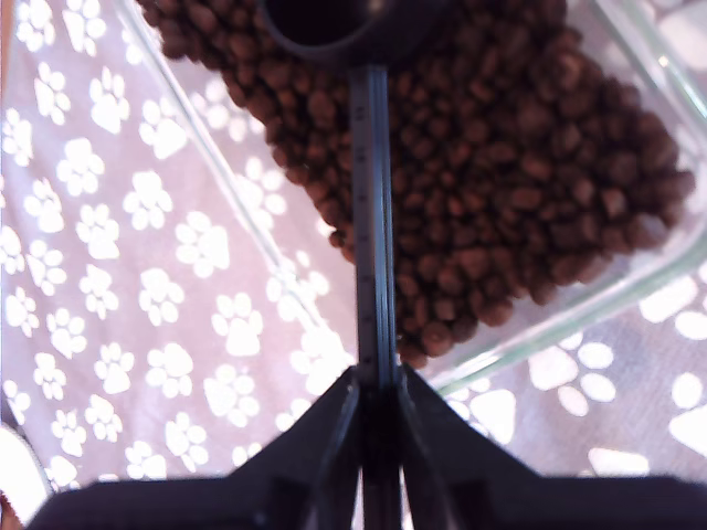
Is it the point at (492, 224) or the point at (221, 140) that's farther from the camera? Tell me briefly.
Probably the point at (221, 140).

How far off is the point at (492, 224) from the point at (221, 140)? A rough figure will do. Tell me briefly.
That's roughly 0.15 m.

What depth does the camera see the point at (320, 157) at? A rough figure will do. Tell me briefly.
0.18 m from the camera.

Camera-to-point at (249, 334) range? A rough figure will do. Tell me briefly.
The point at (249, 334) sits about 0.25 m away.

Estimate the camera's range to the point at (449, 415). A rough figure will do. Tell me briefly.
The depth is 0.10 m.

